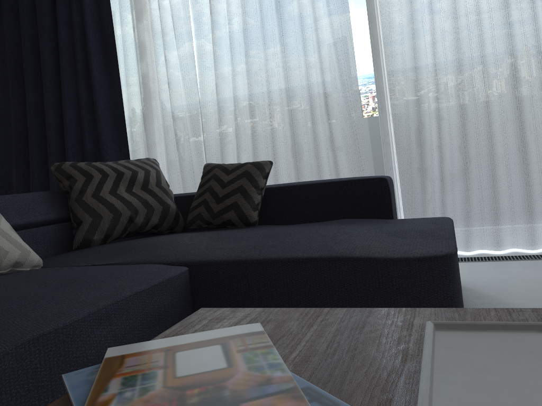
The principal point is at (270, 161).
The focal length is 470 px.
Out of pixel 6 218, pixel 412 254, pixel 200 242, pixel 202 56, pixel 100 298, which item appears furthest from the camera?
pixel 202 56

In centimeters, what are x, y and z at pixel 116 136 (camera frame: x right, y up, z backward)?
(-114, 19, -346)

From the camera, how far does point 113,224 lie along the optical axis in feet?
7.34

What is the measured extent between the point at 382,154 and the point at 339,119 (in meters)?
0.35

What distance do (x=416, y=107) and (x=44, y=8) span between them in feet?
9.47

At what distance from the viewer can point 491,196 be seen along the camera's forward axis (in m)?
2.58

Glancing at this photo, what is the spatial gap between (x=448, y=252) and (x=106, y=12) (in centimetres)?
305

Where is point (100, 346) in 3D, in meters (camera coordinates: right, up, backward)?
(-0.41, -0.45, -1.13)

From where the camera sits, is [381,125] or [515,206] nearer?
[515,206]

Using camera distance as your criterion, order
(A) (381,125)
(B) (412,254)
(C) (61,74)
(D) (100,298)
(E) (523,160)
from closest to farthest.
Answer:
(D) (100,298), (B) (412,254), (E) (523,160), (A) (381,125), (C) (61,74)

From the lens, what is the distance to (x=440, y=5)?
271 centimetres

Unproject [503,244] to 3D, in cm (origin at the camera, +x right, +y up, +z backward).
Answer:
(127, -46, -256)

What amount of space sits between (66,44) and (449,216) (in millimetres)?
2985

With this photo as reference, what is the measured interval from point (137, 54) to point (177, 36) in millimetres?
335

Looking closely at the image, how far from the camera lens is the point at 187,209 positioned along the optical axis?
101 inches

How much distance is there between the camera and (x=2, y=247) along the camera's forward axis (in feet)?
5.28

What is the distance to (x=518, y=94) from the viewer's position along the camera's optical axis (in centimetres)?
250

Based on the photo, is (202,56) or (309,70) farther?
(202,56)

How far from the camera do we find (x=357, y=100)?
289 cm

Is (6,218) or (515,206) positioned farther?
(515,206)

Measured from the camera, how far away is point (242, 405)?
1.48ft

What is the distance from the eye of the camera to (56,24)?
3.67 m

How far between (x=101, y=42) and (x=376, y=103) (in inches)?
82.0
